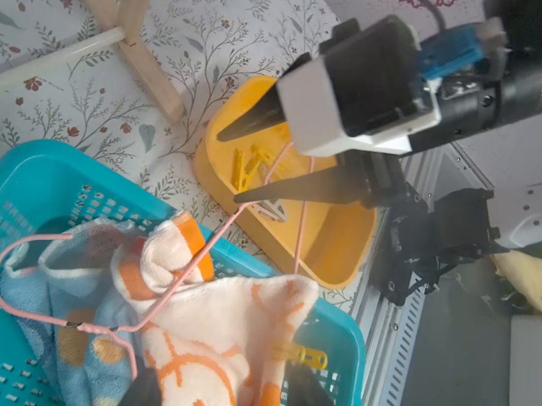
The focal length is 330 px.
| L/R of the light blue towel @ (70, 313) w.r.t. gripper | left |
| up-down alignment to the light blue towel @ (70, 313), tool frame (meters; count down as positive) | 0.106 |
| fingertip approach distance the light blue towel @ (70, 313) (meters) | 0.131 |
